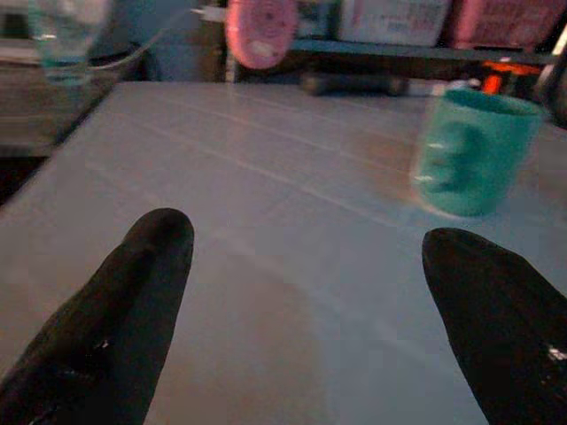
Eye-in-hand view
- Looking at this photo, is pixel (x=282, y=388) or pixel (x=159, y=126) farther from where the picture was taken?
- Pixel (x=159, y=126).
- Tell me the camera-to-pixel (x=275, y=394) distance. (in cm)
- 15.3 cm.
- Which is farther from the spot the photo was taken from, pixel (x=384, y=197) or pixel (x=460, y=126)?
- Pixel (x=384, y=197).
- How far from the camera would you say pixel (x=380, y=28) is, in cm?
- 66.2 cm.
